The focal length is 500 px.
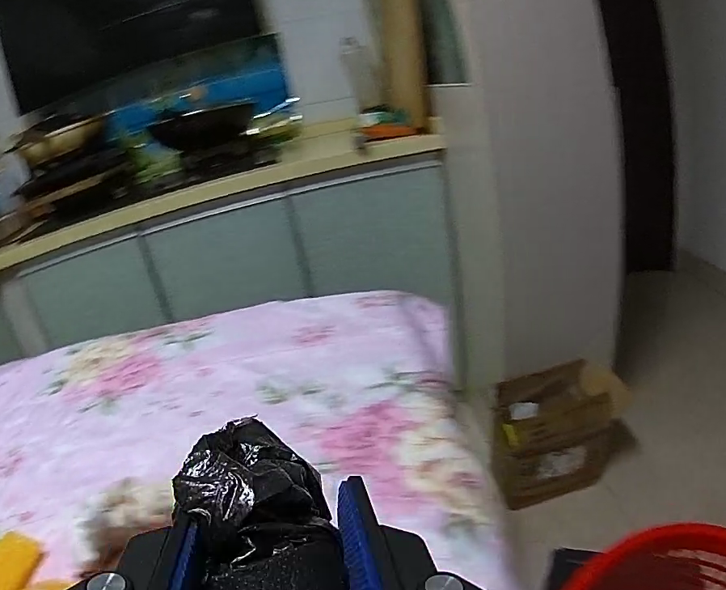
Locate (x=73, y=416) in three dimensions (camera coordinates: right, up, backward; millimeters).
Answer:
(-302, -121, -447)

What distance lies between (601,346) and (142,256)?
1.15 meters

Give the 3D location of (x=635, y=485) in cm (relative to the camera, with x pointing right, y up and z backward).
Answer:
(70.9, -43.4, -105.4)

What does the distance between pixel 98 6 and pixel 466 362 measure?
155.8 centimetres

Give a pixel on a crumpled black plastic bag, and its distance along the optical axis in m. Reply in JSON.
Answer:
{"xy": [259, 530], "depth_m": 0.103}

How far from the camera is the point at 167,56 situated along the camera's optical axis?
52.90 inches

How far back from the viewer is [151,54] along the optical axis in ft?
4.36

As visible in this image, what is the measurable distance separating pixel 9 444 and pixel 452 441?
44.7 centimetres

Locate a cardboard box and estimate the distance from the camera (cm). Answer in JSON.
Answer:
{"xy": [555, 431], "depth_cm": 99.9}

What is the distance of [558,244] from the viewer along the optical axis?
1.00 metres

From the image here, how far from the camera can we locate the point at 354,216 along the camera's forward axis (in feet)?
3.91

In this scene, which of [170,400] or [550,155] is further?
[550,155]

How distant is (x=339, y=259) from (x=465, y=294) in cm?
33.3

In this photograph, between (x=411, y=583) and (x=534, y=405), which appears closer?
(x=411, y=583)

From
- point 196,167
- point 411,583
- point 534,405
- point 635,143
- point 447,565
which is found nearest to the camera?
point 411,583

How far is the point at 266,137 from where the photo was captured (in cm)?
153.6

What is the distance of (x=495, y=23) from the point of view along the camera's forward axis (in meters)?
0.82

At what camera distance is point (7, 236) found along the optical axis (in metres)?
1.26

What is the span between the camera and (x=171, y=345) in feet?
1.81
